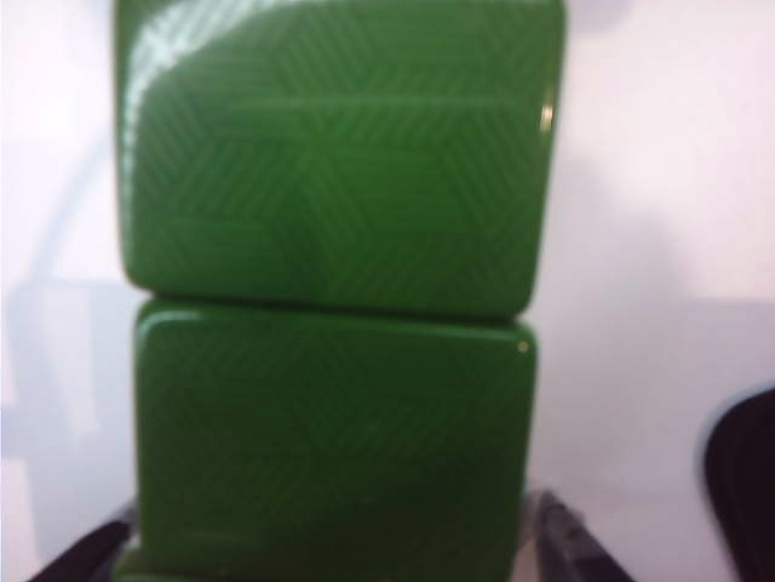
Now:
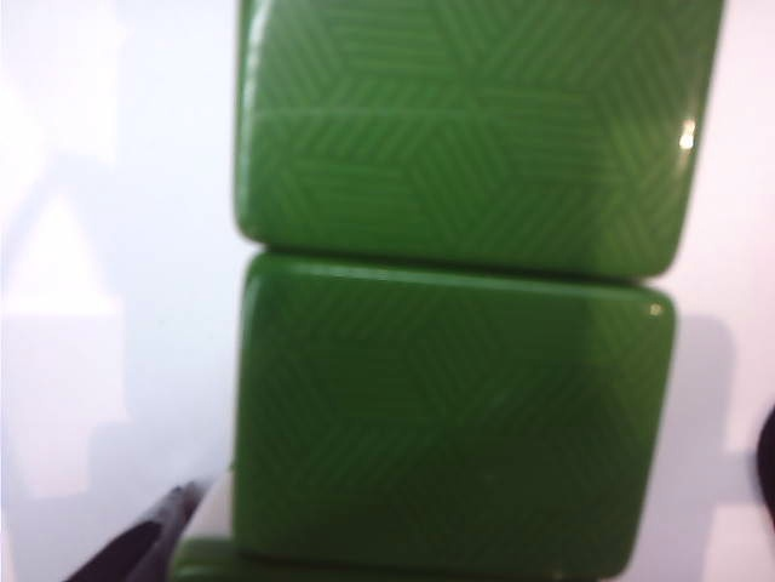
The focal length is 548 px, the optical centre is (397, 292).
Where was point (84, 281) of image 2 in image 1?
[64, 297]
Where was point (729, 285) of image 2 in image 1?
[667, 290]
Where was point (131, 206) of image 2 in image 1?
[101, 229]
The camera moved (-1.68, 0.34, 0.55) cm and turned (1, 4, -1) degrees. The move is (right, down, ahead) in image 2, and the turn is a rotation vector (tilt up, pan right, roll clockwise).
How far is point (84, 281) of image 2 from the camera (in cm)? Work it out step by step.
Same point in image 1: (64, 297)
Lens distortion: small
With the camera's turn undone = (64, 297) rotated by (-1, -4, 1) degrees = (9, 301)
Parallax in x = 9 - 84 = -75 px
Pixels from centre = 9 - 397 = -388 px
Depth = (focal length * move right - pixels from centre * move ahead) / parallax = (548 * (-1.68) - (-388) * 0.55) / (-75) = (-920.64 - (-213.4)) / (-75) = -707.24 / (-75) = 9.4 cm
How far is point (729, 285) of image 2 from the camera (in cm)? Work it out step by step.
Same point in image 1: (667, 290)
Lens distortion: small
With the camera's turn undone = (667, 290) rotated by (-1, -4, 1) degrees = (621, 304)
Parallax in x = 621 - 729 = -108 px
Pixels from centre = 621 - 397 = 224 px
Depth = (focal length * move right - pixels from centre * move ahead) / parallax = (548 * (-1.68) - 224 * 0.55) / (-108) = (-920.64 - 123.2) / (-108) = -1043.84 / (-108) = 9.7 cm
